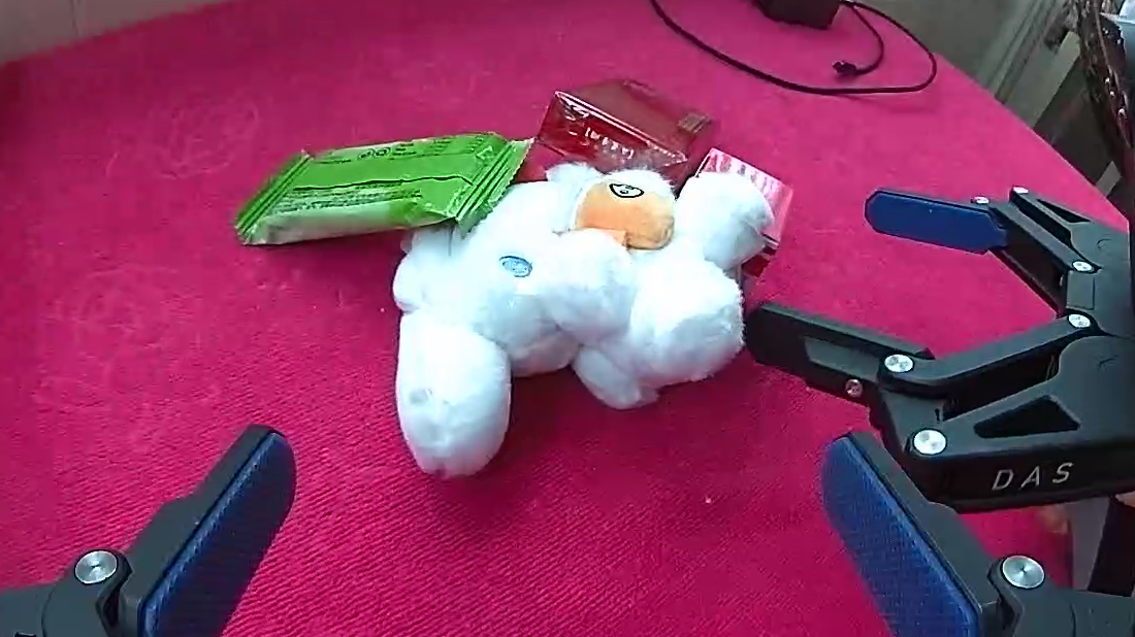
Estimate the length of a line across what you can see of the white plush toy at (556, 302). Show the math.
Real size ~ 10.6 cm
Opposite edges: (398, 366), (770, 217)
Size in the image = sqrt((770 - 398)**2 + (366 - 217)**2) = 401 px
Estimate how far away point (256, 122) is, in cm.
24.2
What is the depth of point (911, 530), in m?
0.079
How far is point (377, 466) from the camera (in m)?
0.160
